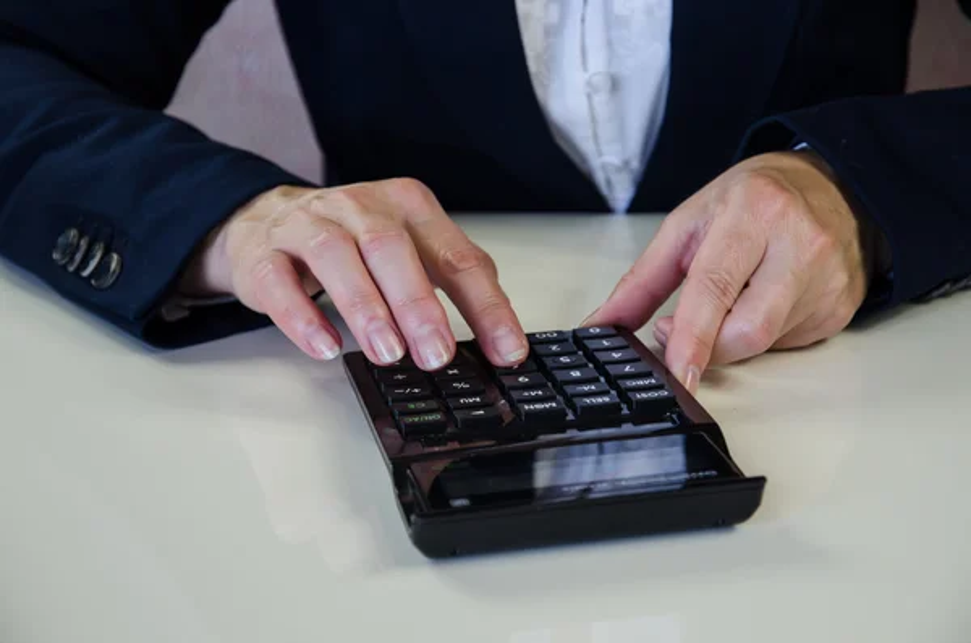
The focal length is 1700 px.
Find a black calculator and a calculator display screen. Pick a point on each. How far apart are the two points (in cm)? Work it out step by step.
Black calculator: at (551, 447), depth ≈ 52.0 cm
Calculator display screen: at (575, 472), depth ≈ 50.5 cm
Offset across the image ≈ 0.9 cm
Depth offset = 52.0 − 50.5 = 1.5 cm
Straight-line distance = √(offset across the image² + depth offset²) = √(0.9² + 1.5²) = 1.7 cm
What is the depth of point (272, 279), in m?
0.62
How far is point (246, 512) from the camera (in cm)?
51.4
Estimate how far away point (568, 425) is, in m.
0.54
